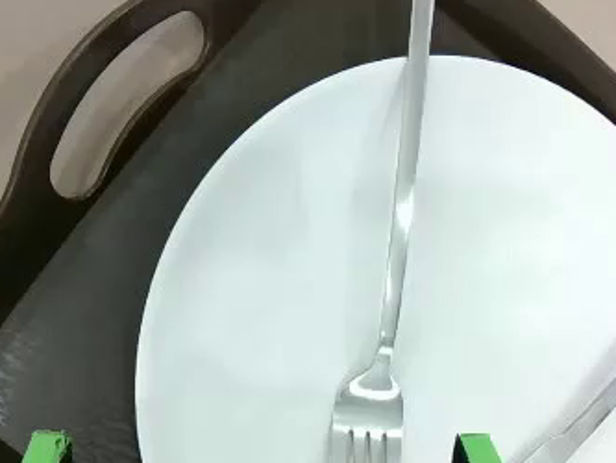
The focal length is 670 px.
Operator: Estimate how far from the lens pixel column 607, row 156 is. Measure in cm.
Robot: 26.4 cm
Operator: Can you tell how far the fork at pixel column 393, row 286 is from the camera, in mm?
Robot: 235 mm
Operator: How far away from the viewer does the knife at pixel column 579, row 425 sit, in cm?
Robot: 24.7 cm
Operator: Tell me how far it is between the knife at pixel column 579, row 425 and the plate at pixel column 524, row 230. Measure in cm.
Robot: 8.2 cm
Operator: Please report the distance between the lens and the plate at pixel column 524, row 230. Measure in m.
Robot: 0.255 m
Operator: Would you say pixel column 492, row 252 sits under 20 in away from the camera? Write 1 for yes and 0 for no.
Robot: 1
